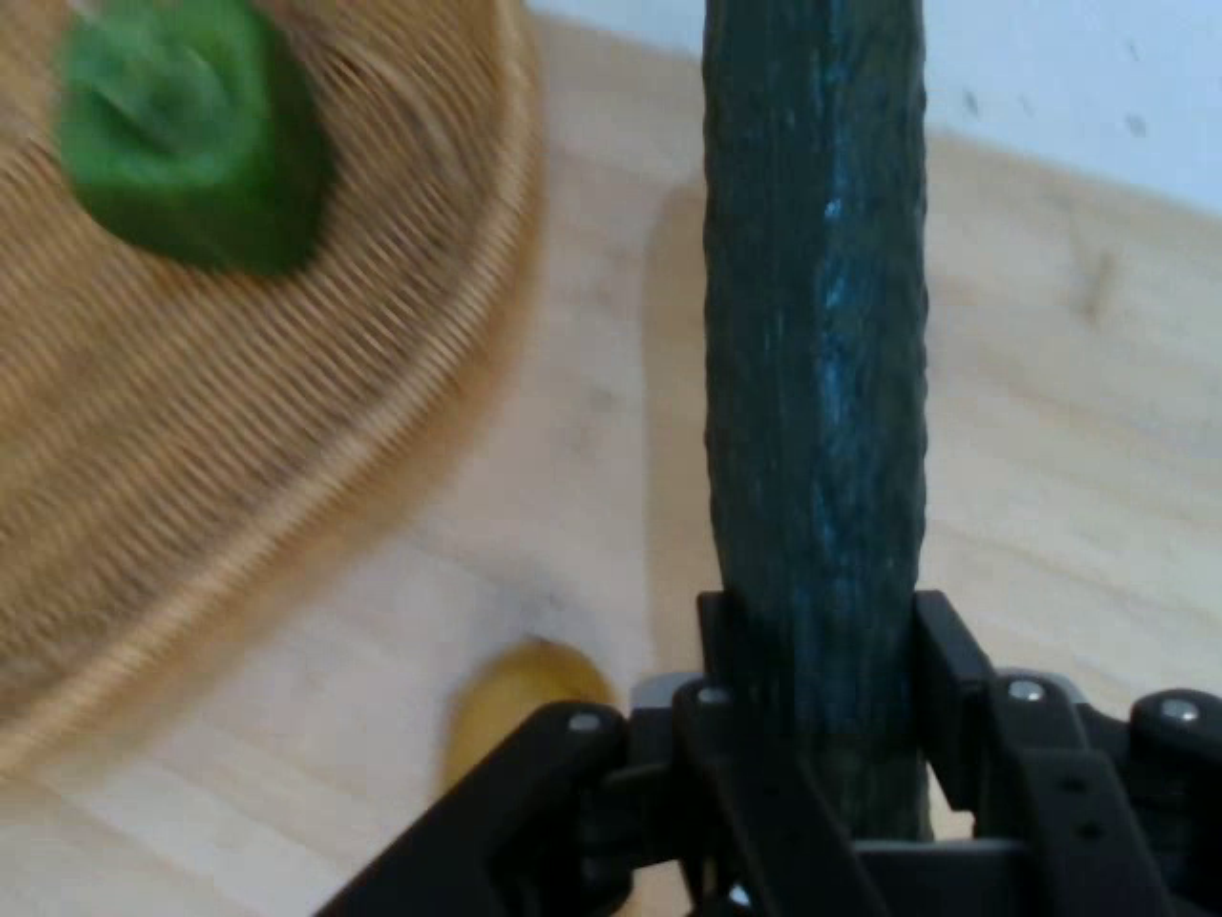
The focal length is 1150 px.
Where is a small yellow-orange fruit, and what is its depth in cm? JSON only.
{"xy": [514, 696], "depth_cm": 31.0}
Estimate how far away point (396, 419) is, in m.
0.31
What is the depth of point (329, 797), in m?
0.37
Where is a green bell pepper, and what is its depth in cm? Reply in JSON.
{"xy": [182, 134], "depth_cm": 33.5}
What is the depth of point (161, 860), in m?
0.38
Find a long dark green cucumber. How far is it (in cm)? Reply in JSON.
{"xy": [818, 363], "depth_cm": 15.6}
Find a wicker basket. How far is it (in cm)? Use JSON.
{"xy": [231, 459], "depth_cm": 39.1}
